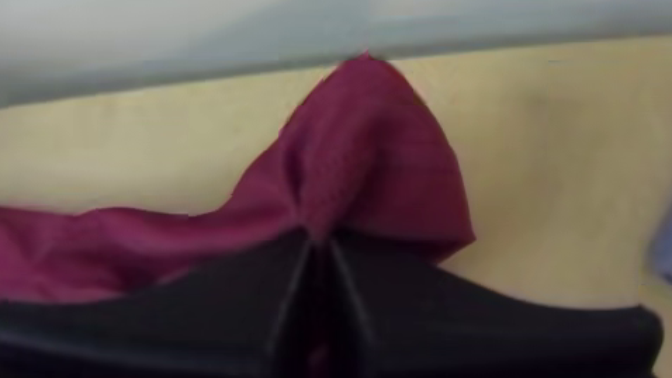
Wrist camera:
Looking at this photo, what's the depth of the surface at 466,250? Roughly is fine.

25 centimetres

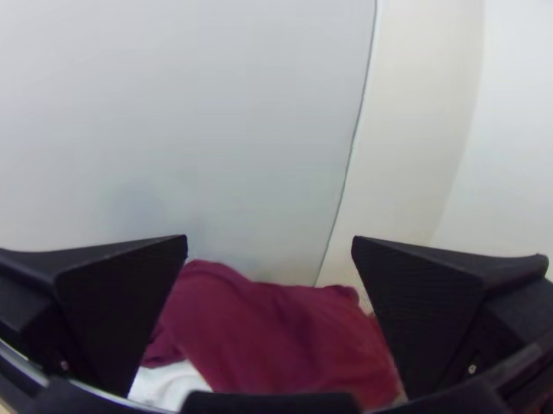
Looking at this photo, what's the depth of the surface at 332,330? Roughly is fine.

23 centimetres

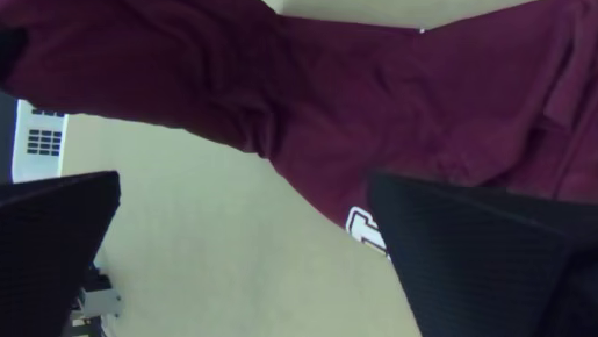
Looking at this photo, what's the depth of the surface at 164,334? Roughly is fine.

51 centimetres

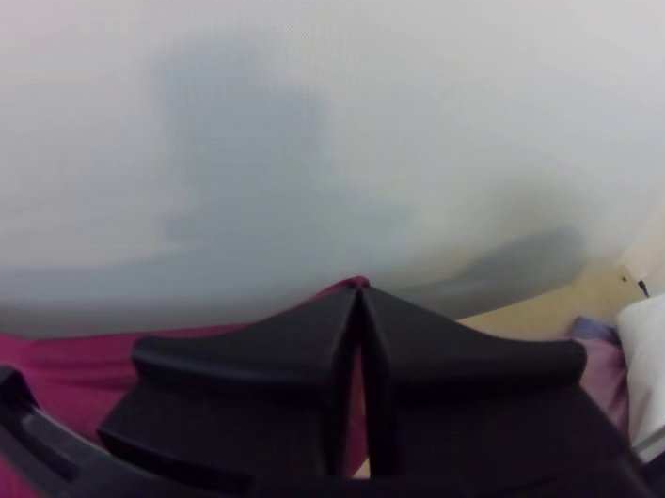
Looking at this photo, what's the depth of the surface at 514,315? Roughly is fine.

24 centimetres

